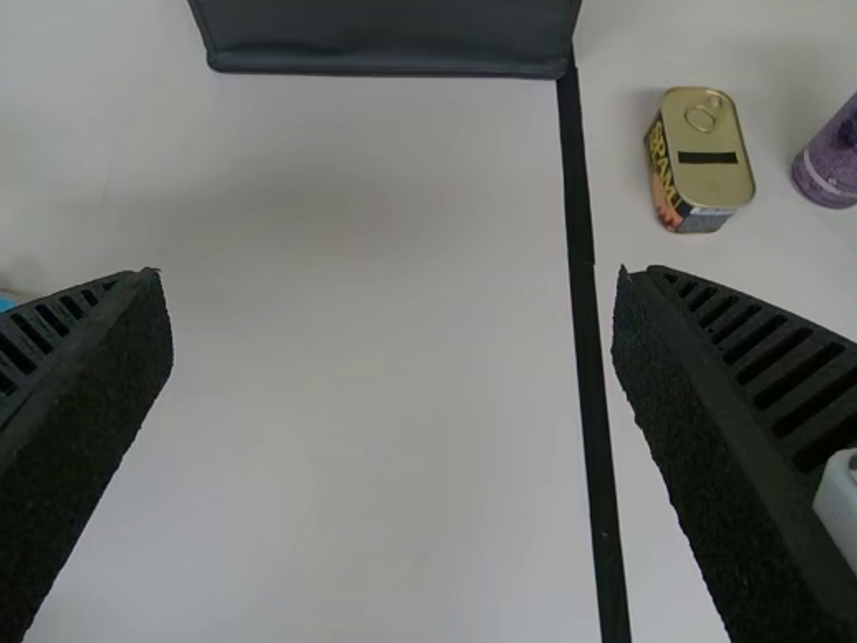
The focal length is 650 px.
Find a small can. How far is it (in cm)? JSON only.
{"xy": [697, 154], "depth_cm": 46.1}
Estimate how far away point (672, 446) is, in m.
0.090
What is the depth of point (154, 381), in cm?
10.8
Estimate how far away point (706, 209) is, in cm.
44.8
